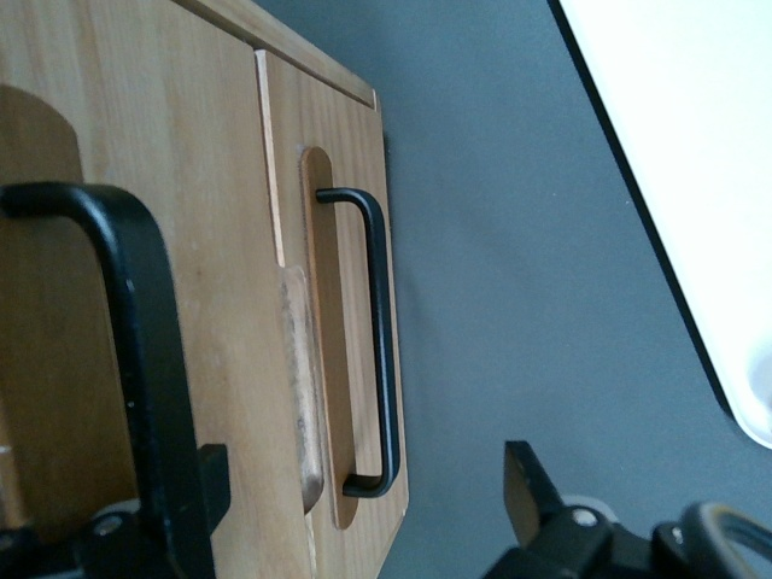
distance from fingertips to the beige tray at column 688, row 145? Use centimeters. 28.2 cm.
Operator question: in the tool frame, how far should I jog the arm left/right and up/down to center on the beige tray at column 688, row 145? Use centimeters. Right 19.8 cm / up 12.7 cm.
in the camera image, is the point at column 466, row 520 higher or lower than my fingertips Lower.
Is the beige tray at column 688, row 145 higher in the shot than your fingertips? Yes.
